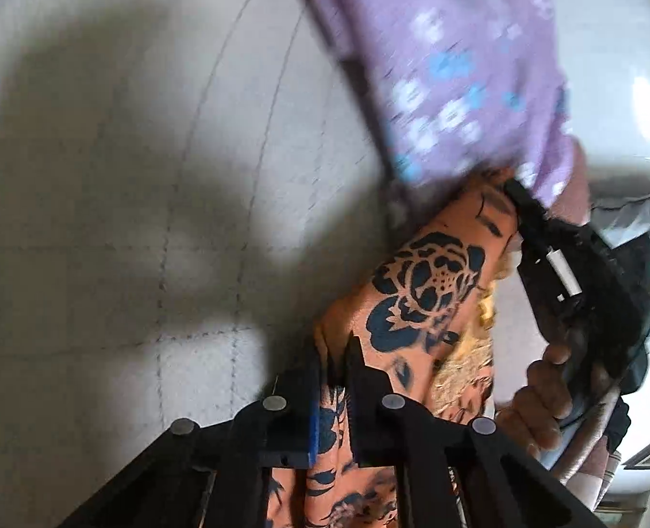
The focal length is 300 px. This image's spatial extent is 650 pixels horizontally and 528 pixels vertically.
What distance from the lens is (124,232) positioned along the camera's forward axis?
10.0 cm

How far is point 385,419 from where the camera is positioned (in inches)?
3.07

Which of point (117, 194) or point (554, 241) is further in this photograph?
point (554, 241)

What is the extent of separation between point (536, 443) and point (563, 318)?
95 mm

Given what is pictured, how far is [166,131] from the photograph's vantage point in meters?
0.106

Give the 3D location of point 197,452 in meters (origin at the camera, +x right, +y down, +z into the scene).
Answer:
(-0.034, 0.049, 0.061)

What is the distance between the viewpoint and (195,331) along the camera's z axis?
126 mm

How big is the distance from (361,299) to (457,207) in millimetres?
116

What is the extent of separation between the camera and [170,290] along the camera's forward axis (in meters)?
0.117

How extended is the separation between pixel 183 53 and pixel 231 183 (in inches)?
2.79

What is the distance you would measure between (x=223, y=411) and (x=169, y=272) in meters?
0.079

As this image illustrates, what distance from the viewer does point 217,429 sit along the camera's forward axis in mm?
72

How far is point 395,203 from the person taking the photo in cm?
23.2

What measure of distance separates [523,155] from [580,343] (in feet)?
0.745

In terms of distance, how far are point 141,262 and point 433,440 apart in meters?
0.121

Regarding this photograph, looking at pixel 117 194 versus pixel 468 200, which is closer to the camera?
pixel 117 194

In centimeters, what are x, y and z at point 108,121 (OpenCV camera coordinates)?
(-8.8, -5.8, 8.6)

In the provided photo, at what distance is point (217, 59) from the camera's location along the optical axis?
113mm

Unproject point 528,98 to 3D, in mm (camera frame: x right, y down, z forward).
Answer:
(226, -186, 235)

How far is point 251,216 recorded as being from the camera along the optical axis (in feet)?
0.470

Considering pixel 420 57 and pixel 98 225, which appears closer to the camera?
pixel 98 225
